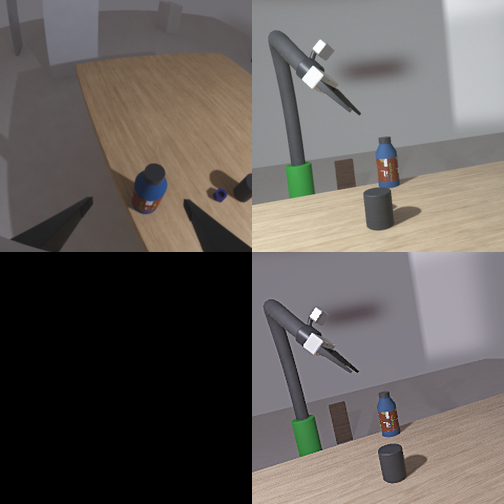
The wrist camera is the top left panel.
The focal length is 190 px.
Input: Can you tell how much farther the camera is from the nut at [217, 197] than from the bottle at [149, 189] in mm?
Output: 71 mm.
Input: Can you tell how much farther the camera is from point [127, 105] than from the cylinder at [247, 187] in mm?
Output: 231 mm.
Input: Can you tell how much farther the camera is from point [251, 91] than from point [163, 189] in mm?
Output: 384 mm.
Input: Can you tell how much farther the camera is from point [53, 68] than from point [114, 88] in mm?
Output: 1007 mm.
Input: Estimate how far from the lens point [86, 134] is. [mm]
Output: 1240 mm.
Input: From where this photo was taken, how far away is point [241, 149] in mm?
Output: 435 mm.
